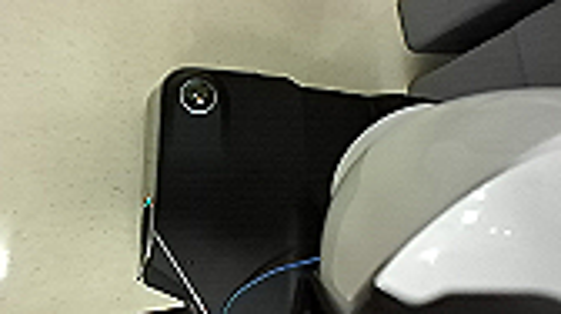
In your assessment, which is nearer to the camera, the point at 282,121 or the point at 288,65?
the point at 282,121

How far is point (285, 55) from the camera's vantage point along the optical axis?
2.814ft

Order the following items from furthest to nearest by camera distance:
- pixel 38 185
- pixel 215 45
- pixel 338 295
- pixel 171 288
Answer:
pixel 215 45 → pixel 38 185 → pixel 171 288 → pixel 338 295

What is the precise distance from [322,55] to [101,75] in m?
0.583

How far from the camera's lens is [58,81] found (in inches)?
25.91

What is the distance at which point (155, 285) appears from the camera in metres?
0.442

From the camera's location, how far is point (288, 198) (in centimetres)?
45.3

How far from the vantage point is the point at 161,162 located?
0.417 meters

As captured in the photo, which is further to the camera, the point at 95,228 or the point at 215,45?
the point at 215,45

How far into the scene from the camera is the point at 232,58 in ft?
2.632

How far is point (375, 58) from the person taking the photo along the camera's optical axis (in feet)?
3.134

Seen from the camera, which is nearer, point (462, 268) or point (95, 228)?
point (462, 268)

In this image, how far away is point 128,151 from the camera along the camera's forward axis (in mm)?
681

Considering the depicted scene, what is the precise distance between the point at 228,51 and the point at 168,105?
0.421 metres

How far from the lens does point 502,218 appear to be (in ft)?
0.460

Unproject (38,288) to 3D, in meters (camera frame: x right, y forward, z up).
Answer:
(-0.478, 0.599, -0.261)

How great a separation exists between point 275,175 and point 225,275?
0.156 meters

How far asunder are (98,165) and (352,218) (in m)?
0.648

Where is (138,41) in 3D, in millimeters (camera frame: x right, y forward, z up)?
(-338, 724, 276)

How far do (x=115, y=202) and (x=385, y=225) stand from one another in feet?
2.114

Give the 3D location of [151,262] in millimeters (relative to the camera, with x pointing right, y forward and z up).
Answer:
(-165, 391, -136)

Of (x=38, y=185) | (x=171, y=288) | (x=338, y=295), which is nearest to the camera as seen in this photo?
(x=338, y=295)

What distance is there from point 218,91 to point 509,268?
0.405 metres
